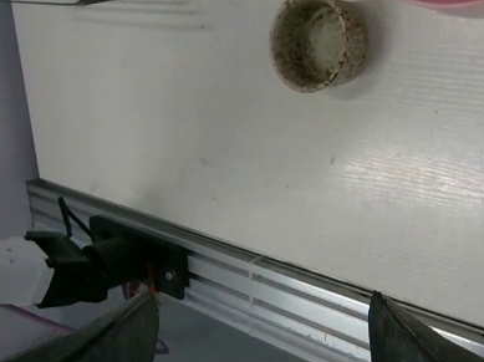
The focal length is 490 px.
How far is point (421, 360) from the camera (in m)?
0.09
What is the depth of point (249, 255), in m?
0.53
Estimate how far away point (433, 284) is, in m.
0.40
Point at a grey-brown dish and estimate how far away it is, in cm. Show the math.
Location: (320, 35)
Opposite edges: (271, 41), (366, 41)
Size in pixels = 366 - 271 = 95 px
Physical size ≈ 7.5 cm
Distance = focal length · physical size / size in pixels = 490 · 7.5 / 95 = 38.7 cm
